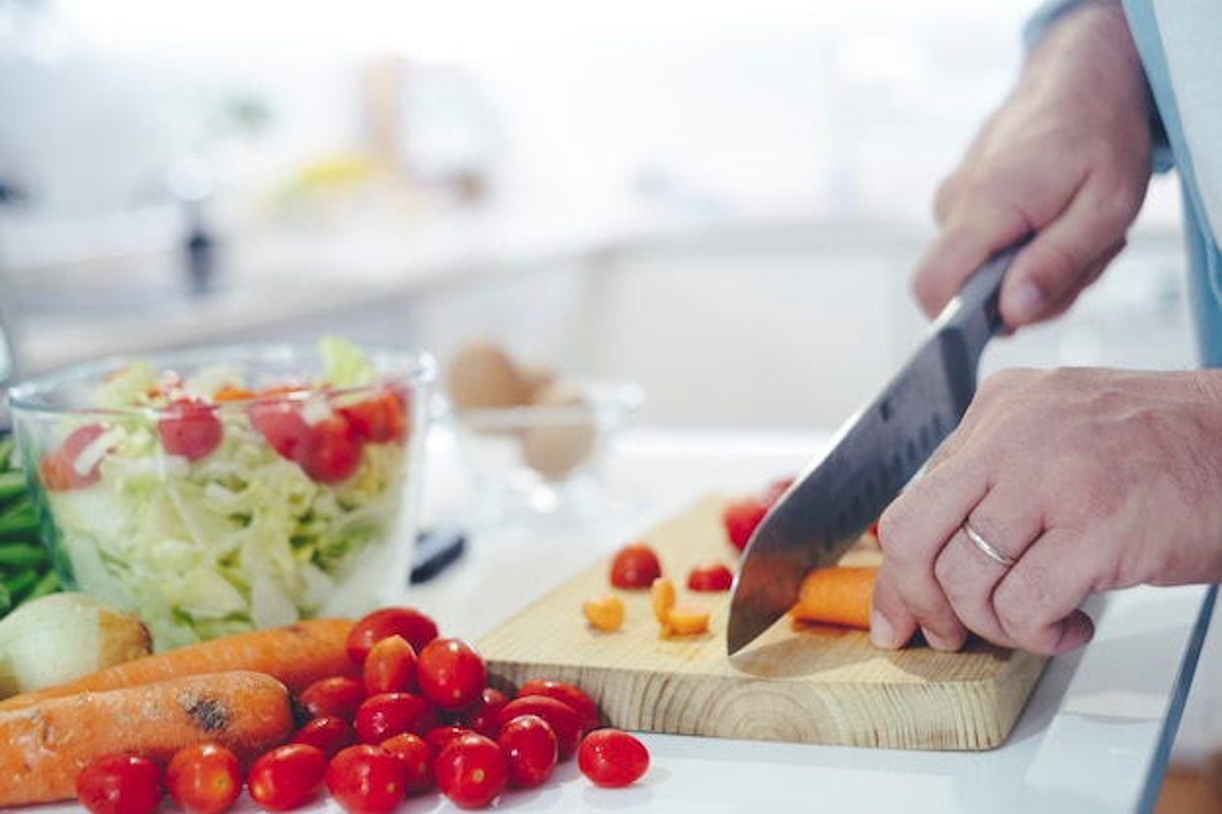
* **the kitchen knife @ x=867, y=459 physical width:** 3.9 centimeters
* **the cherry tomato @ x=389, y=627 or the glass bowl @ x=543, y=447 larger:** the glass bowl
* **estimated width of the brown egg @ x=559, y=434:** 4.2 centimeters
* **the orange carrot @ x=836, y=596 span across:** 2.6 centimeters
